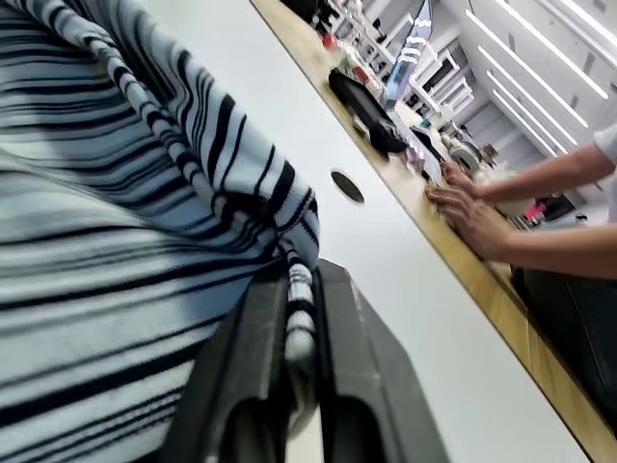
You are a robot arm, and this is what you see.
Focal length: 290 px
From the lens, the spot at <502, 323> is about 0.41m away.
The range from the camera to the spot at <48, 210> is 0.08m.
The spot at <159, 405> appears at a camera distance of 0.08m.
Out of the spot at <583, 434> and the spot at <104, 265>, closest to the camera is the spot at <104, 265>.
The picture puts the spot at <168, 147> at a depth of 0.11m.
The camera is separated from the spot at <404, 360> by 0.06m.
